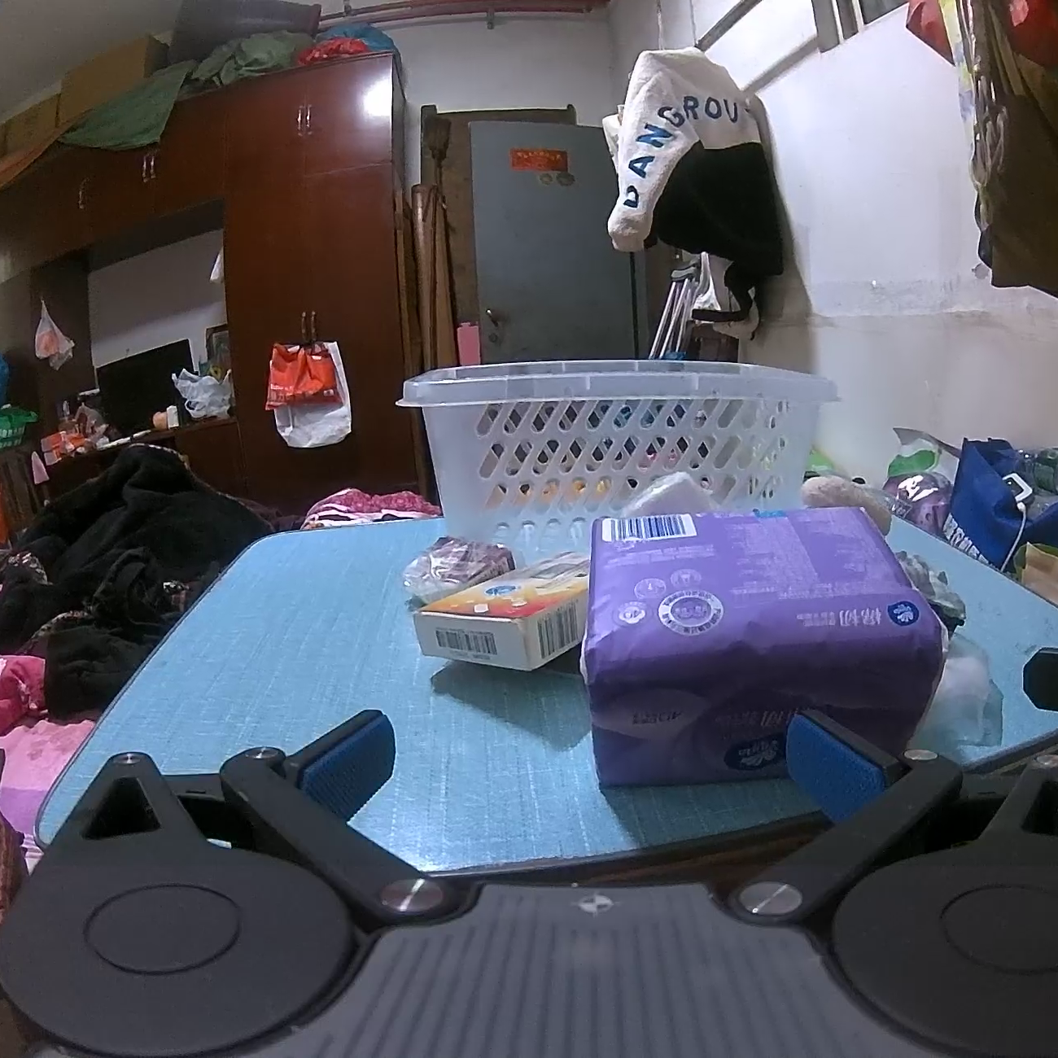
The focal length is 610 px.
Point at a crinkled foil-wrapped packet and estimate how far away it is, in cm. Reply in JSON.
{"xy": [459, 561], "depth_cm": 34.0}
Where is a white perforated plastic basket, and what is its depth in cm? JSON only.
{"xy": [614, 447], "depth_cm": 36.7}
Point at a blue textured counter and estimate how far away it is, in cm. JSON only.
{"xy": [281, 618], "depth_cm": 34.6}
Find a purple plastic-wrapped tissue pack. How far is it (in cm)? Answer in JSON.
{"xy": [753, 643], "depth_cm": 18.3}
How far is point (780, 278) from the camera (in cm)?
142.3
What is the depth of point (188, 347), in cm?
227.7
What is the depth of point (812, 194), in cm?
118.6
